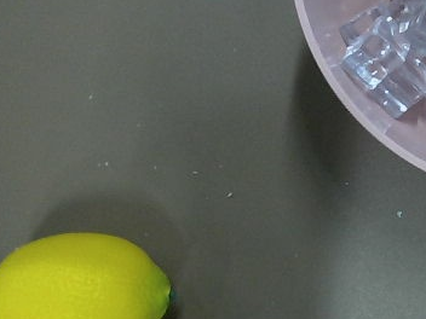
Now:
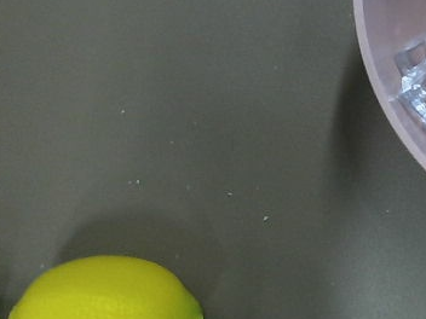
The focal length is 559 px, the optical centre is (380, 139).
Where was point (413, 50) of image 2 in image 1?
[356, 21]
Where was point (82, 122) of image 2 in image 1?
[53, 108]
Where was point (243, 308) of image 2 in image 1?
[212, 282]
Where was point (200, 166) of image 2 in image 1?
[166, 146]
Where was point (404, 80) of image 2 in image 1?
[348, 49]
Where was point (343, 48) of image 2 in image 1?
[298, 30]
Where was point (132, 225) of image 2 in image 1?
[102, 206]
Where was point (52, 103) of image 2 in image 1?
[23, 91]
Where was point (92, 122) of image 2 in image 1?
[62, 108]
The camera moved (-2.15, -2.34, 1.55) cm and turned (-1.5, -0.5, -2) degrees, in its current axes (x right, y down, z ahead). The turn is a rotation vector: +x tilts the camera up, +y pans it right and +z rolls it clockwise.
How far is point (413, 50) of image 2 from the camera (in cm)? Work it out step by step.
Match in image 1: (356, 21)
Lens distortion: small
With the camera's turn undone = (356, 21) rotated by (1.5, 0.5, 2) degrees = (365, 5)
Parallax in x = 365 − 413 = -48 px
Pixels from centre = 365 − 380 = -15 px
Depth = (focal length × move right − pixels from centre × move ahead) ÷ parallax = (559 × (-2.15) − (-15) × 1.55) ÷ (-48) = (-1201.85 − (-23.25)) ÷ (-48) = -1178.6 ÷ (-48) = 24.6 cm
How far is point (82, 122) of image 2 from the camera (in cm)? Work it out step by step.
Match in image 1: (53, 108)
Lens distortion: small
With the camera's turn undone = (53, 108) rotated by (1.5, 0.5, 2) degrees = (60, 82)
Parallax in y = 82 − 122 = -40 px
Pixels from centre = 82 − 139 = -57 px
Depth = (focal length × move down − pixels from centre × move ahead) ÷ parallax = (559 × (-2.34) − (-57) × 1.55) ÷ (-40) = (-1308.06 − (-88.35)) ÷ (-40) = -1219.71 ÷ (-40) = 30.5 cm
